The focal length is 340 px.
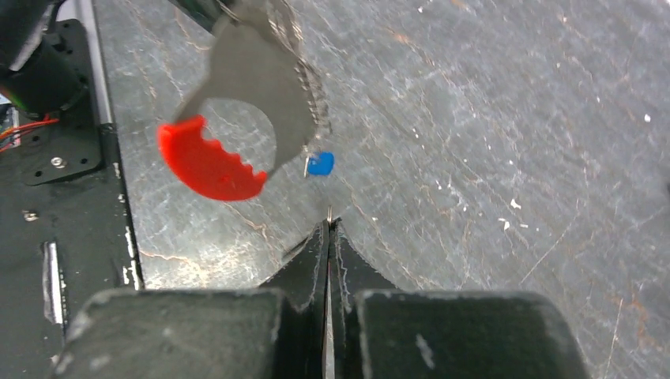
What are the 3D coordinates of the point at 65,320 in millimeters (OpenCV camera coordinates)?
(-220, 107, 278)

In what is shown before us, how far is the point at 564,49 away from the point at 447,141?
0.690ft

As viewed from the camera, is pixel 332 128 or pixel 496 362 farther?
pixel 332 128

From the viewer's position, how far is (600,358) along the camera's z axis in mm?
288

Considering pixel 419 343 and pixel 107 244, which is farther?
pixel 107 244

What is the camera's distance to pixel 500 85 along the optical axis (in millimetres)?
389

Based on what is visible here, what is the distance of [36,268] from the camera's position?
0.953 ft

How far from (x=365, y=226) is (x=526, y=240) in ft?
0.506

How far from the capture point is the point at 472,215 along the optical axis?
330mm

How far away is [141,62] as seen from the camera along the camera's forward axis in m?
0.379

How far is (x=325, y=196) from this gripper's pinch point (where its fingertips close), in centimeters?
18.1

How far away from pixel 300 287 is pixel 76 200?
33.1 centimetres

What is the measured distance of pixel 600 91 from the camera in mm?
392

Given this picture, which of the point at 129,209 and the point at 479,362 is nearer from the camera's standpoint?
the point at 479,362

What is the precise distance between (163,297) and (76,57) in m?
0.451

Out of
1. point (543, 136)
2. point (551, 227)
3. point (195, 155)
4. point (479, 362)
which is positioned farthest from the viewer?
point (543, 136)

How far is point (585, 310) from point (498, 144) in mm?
174

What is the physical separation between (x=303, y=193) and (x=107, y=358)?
30.1cm

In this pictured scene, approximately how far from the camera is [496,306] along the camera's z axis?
0.108 ft

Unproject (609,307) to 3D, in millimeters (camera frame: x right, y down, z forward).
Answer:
(248, 105, 303)

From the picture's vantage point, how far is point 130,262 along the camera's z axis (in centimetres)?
29.9

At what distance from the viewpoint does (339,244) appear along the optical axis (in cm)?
11.2

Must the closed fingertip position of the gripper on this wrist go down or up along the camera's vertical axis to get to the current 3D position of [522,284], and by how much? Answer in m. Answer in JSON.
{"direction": "down", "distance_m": 0.068}

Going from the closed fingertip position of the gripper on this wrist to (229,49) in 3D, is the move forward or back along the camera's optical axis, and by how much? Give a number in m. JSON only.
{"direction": "back", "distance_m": 0.020}

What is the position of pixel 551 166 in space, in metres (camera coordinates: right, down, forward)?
(0.227, -0.025, 0.353)

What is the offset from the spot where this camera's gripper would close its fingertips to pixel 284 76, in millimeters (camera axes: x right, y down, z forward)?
(-21, -69, 6)

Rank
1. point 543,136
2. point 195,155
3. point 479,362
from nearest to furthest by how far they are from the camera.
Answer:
point 479,362
point 195,155
point 543,136
